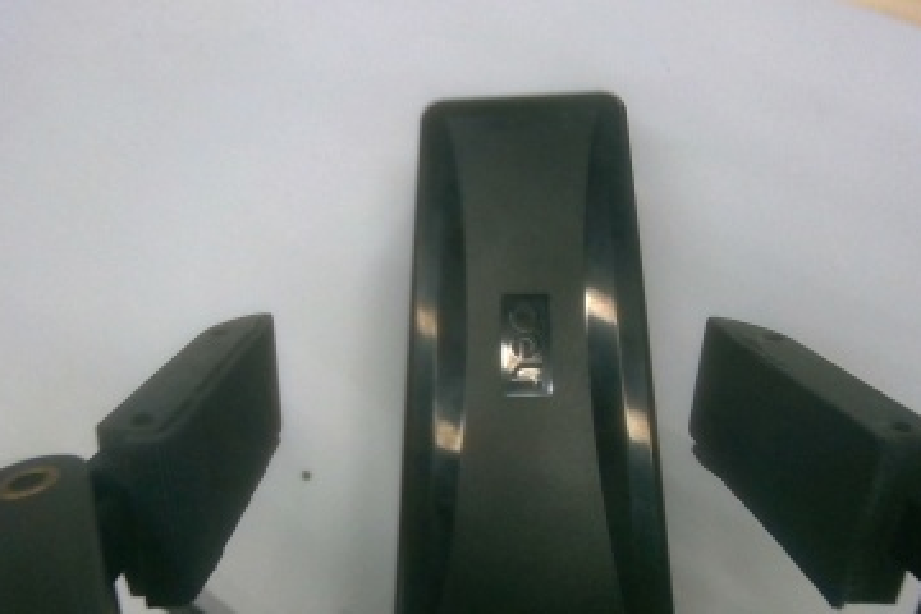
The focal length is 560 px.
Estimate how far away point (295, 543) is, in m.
0.134
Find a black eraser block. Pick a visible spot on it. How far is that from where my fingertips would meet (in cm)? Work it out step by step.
Where the fingertips would meet: at (477, 349), depth ≈ 11.2 cm
Black eraser block: at (528, 372), depth ≈ 11.4 cm
Ahead = object depth − fingertip depth = 11.4 − 11.2 = 0.2 cm
Right of the fingertips ≈ 1.1 cm
Down from the fingertips ≈ 0.5 cm
Total distance = √(ahead² + right² + down²) = √(0.2² + 1.1² + 0.5²) = 1.2 cm
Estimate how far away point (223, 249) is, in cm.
16.4
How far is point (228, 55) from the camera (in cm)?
19.0
